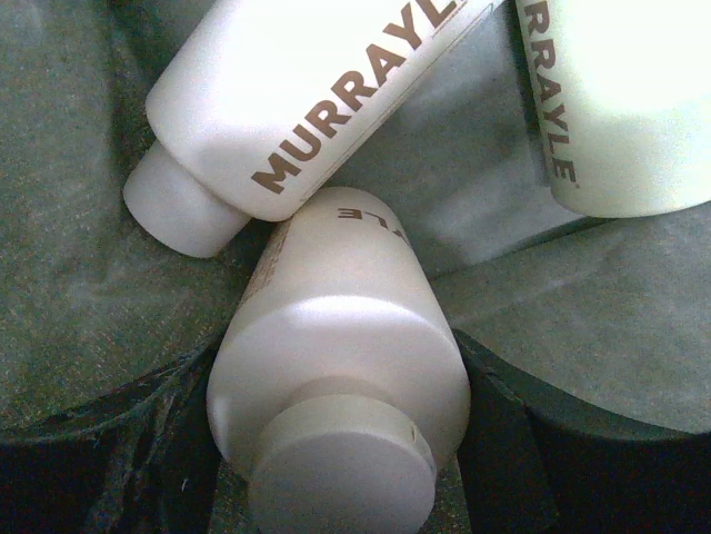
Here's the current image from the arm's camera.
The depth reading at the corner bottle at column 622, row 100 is 14.2 cm.
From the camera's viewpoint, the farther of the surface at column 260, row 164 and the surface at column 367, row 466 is the surface at column 260, row 164.
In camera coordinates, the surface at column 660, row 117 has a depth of 14.0 cm.
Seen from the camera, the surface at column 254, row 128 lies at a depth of 13.5 cm.
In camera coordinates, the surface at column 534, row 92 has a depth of 17.4 cm.
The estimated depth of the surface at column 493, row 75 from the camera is 17.6 cm.
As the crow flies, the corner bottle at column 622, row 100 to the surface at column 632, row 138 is 1.4 cm.
